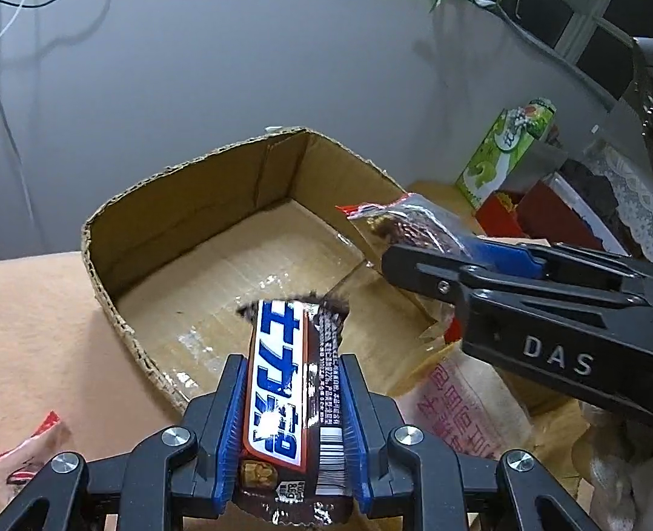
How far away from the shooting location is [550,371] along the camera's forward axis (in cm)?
8.0

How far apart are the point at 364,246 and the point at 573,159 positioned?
1.001 metres

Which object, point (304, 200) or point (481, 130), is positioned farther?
point (481, 130)

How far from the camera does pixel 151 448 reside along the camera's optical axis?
0.067 m

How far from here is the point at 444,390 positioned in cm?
16.1

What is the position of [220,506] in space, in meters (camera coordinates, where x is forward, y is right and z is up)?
(0.063, -0.021, -0.050)

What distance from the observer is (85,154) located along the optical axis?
0.507m

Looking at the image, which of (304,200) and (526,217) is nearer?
(304,200)

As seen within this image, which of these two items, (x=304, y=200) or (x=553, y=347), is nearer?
(x=553, y=347)

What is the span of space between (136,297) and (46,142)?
494 mm

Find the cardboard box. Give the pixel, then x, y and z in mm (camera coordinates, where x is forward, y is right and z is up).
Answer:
(202, 229), at (216, -75, 22)

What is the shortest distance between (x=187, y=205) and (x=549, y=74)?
2.901 ft

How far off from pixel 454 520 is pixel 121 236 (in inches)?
6.83

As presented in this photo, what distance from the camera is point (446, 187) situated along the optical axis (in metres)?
0.893

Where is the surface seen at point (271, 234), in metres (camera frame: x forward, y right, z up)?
(0.246, -0.037, 0.021)

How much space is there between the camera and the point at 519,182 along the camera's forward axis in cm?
78.9

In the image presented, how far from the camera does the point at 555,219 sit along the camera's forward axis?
0.687m

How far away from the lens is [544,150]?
73.4 centimetres
